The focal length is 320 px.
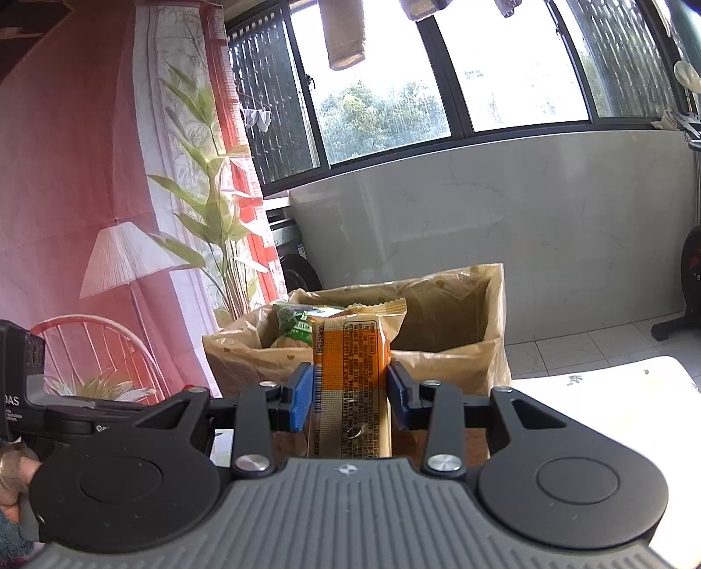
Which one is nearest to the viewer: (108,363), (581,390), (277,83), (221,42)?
(581,390)

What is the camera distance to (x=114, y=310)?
1.714 feet

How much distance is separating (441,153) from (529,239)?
0.569 meters

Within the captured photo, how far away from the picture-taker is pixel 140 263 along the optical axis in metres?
0.586

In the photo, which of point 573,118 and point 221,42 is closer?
point 221,42

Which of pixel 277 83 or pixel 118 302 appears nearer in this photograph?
pixel 118 302

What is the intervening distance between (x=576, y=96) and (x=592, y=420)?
65.17 inches

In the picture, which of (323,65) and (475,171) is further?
(323,65)

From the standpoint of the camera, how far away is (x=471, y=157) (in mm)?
1316

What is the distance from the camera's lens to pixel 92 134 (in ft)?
1.537

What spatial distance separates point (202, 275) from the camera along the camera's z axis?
739mm

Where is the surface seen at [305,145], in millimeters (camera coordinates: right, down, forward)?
(-240, -812, 1719)

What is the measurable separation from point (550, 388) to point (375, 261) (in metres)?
1.232

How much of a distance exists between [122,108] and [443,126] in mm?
1410

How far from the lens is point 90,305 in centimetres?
47.5

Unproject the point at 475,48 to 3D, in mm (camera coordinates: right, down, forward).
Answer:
(653, -1227, 1241)

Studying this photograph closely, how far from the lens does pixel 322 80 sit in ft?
5.025

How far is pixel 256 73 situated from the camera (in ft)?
5.508

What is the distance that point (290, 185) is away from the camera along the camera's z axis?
1725mm

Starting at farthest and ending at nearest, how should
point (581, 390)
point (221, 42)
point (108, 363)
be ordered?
point (221, 42), point (108, 363), point (581, 390)

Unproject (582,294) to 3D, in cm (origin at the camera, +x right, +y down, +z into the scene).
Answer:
(116.8, 2.9, 132.4)

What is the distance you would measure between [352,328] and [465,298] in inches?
10.81

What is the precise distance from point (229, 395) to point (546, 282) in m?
1.514
